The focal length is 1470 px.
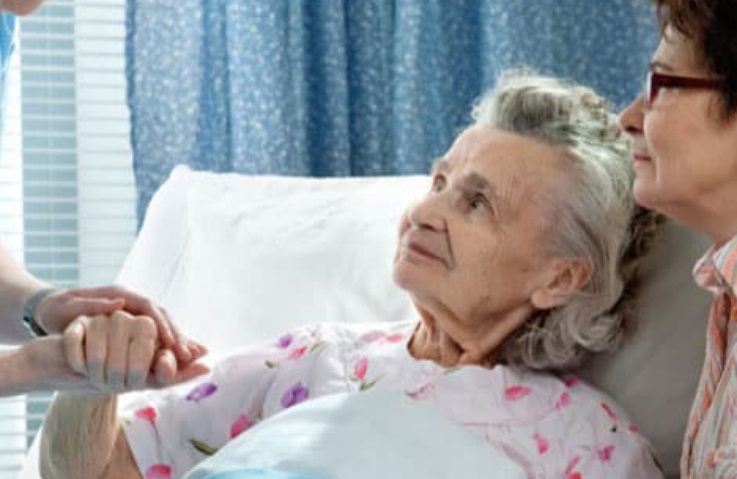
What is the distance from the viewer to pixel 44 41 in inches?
129

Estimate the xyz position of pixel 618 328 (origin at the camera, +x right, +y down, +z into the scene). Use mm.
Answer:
(325, 116, 1942)

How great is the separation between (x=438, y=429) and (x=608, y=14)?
1.79m

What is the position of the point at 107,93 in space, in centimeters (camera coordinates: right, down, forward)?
(-59, -33, 331)

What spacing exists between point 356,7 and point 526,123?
1278 mm

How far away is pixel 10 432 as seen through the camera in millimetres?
3231

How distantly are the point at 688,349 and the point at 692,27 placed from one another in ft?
1.52

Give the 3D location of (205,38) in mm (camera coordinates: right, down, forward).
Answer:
(-345, -426, 3104)

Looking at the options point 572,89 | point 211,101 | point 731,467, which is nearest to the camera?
point 731,467

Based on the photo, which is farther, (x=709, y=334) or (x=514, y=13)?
(x=514, y=13)

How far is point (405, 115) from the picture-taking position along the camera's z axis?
3.12 m

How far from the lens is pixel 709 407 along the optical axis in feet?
5.30

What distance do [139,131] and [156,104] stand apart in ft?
0.22

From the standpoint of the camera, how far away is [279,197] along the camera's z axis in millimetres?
2546

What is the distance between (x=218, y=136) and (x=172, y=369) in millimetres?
1680

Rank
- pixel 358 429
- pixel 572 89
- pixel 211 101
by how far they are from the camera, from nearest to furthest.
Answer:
pixel 358 429 → pixel 572 89 → pixel 211 101

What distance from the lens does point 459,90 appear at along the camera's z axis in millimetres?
3248

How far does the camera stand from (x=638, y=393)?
193cm

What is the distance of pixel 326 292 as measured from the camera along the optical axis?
2.35 metres

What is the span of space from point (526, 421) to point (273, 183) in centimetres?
90

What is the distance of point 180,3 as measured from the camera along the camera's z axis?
10.1 ft

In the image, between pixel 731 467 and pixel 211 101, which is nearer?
pixel 731 467

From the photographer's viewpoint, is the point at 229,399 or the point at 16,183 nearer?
the point at 229,399
